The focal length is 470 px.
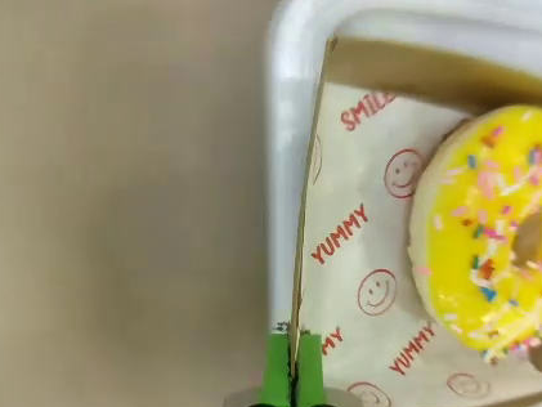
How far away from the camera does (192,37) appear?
0.672 ft

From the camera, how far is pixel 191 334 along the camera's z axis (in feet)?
0.80

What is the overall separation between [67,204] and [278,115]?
0.405ft

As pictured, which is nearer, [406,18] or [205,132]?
[406,18]

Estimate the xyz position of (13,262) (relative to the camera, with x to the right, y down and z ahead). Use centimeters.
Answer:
(-14.9, 3.2, 24.0)

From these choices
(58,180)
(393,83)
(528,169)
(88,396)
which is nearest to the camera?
(528,169)

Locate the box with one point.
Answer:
(439, 62)

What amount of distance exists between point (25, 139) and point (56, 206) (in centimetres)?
4.0

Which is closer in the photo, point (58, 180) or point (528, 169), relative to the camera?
point (528, 169)

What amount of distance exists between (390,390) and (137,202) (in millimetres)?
149

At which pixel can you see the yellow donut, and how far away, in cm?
(511, 228), 16.0 cm

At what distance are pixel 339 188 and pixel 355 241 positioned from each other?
22 millimetres

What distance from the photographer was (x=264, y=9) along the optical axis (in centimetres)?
19.9

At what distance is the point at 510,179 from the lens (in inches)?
6.16

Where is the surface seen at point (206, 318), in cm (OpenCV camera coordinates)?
(-3.4, 6.1, 24.0)

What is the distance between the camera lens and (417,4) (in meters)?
0.17

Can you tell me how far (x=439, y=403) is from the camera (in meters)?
0.19

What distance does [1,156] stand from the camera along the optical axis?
22.5cm

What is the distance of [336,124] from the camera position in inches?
7.13
